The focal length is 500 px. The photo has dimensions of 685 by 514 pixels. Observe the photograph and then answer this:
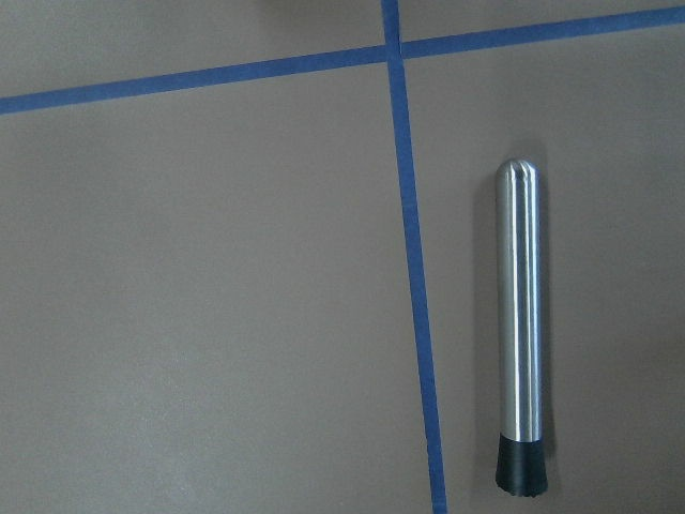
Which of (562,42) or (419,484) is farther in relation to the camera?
(419,484)

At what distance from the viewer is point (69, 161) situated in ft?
1.05

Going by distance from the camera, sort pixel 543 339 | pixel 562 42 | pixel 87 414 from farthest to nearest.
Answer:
pixel 87 414 → pixel 543 339 → pixel 562 42

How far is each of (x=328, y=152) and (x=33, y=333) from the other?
0.767 ft

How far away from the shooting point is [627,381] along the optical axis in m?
0.32

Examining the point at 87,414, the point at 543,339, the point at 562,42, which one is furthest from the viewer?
the point at 87,414

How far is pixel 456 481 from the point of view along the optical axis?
1.115 feet

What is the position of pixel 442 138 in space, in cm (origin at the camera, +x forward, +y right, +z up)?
(30.7, 6.1, 7.5)

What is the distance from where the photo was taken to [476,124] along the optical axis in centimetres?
30.5

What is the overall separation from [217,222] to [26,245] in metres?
0.13

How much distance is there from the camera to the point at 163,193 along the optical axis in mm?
319

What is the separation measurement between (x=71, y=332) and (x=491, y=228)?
28.7 centimetres

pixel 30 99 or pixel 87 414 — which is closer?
pixel 30 99

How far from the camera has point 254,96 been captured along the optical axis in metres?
0.31

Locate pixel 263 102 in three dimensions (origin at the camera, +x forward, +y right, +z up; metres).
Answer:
(0.308, -0.049, 0.098)

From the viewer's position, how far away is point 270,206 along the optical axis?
318 mm

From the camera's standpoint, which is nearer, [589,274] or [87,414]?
[589,274]

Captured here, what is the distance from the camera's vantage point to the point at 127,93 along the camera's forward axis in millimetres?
311

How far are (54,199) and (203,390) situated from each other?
15.9cm

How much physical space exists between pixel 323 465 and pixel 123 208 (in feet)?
0.71

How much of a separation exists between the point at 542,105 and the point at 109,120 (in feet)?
0.88

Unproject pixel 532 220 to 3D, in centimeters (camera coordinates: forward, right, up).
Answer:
(29.6, 11.2, 2.4)

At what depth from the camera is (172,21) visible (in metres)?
0.30
